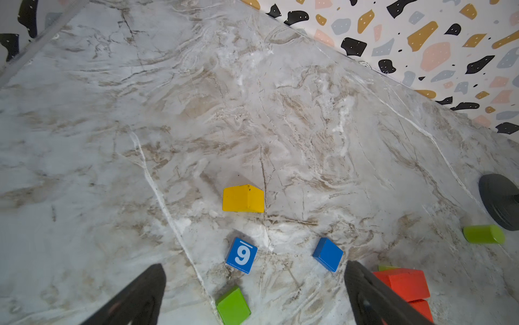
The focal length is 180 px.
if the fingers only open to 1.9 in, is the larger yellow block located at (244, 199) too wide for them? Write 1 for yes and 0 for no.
0
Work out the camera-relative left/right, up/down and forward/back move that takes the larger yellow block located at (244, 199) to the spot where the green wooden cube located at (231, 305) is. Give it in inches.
left: 0.5 in / down: 4.1 in / back: 1.1 in
